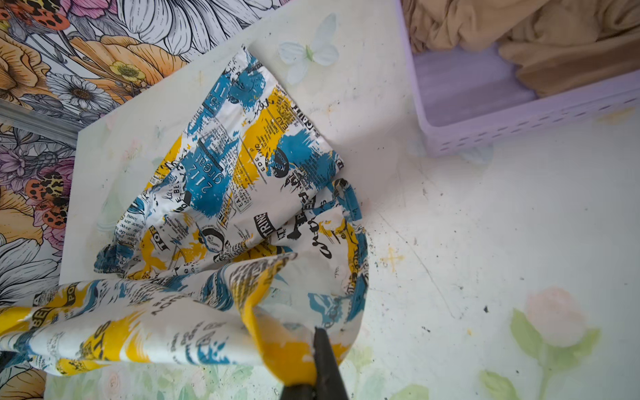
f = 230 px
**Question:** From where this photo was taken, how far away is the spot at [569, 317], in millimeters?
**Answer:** It's about 202 millimeters away.

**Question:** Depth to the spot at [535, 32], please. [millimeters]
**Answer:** 232 millimeters.

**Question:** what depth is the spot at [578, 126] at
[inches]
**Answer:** The camera is 8.9 inches from the spot at [578, 126].

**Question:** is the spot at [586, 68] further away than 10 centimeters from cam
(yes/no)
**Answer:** yes

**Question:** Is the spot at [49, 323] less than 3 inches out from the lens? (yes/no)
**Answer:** no

